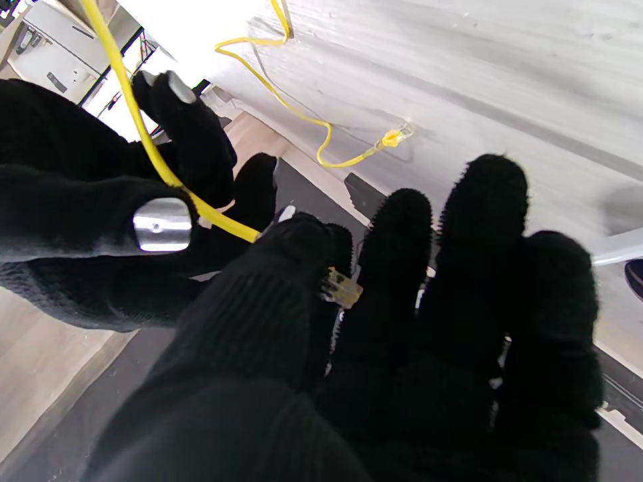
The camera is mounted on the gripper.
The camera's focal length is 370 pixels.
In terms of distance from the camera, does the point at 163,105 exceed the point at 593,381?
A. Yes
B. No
A.
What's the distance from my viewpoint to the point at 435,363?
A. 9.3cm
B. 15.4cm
A.
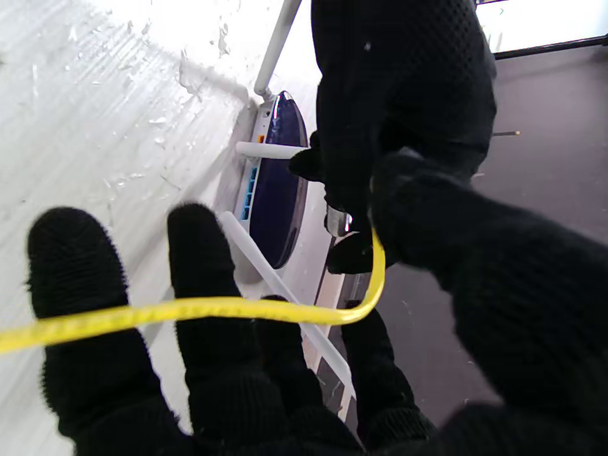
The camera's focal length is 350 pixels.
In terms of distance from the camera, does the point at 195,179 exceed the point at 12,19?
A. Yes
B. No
A.
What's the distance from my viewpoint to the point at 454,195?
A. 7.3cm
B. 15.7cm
A.
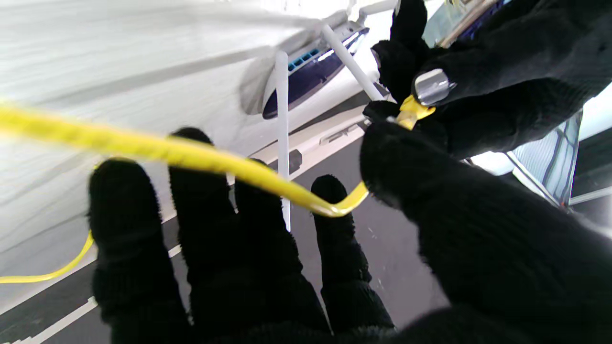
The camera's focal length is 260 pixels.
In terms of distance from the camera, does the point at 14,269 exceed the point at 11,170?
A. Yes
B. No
A.
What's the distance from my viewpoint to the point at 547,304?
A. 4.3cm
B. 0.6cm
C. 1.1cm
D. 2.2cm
A.
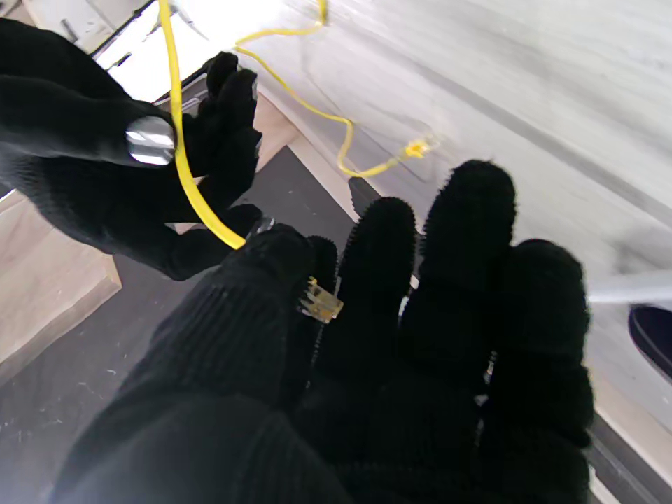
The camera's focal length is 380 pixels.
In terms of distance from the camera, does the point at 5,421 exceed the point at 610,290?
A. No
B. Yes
B.
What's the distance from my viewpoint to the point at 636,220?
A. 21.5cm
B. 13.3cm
A.
